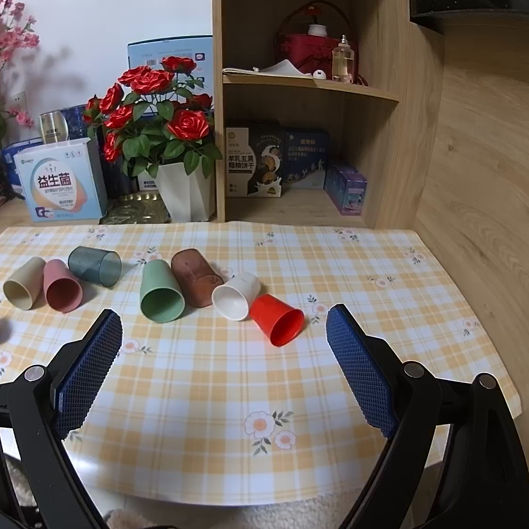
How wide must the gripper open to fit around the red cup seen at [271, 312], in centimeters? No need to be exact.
Around 5 centimeters across.
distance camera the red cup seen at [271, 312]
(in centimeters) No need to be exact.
About 41 centimeters.
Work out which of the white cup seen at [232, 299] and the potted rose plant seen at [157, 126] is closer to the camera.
The white cup is in front.
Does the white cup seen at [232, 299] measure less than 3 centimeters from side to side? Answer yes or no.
no
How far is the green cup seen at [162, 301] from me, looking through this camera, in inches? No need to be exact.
I'd say 19 inches.
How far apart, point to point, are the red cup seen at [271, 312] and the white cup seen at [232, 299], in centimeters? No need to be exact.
Somewhere around 9 centimeters.
